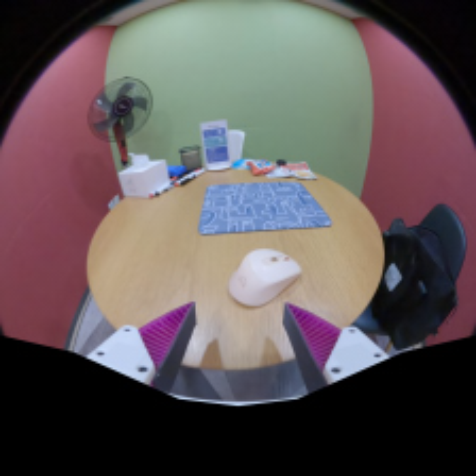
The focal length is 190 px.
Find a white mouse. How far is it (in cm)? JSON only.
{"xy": [266, 277], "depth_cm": 23.7}
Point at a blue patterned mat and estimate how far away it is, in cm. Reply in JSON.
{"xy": [266, 207], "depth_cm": 45.0}
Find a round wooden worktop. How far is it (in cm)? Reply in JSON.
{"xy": [149, 256], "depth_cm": 33.3}
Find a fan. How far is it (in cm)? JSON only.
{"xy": [124, 107], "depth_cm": 69.9}
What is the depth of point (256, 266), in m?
0.24
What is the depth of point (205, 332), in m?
0.22
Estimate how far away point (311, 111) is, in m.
1.16
